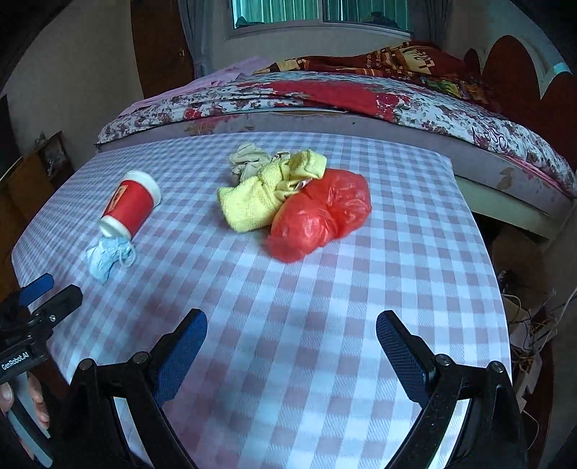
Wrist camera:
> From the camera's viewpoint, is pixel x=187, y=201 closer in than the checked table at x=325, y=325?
Nope.
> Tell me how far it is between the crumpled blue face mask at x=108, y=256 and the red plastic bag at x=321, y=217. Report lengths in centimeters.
They're about 23.1 centimeters apart.
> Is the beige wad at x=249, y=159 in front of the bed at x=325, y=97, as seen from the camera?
Yep.
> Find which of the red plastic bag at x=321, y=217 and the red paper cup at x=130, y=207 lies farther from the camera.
The more distant is the red paper cup.
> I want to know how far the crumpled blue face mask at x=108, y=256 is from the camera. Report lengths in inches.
That's 7.4 inches.
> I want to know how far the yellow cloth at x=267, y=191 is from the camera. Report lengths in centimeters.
Close to 19.4 centimeters.
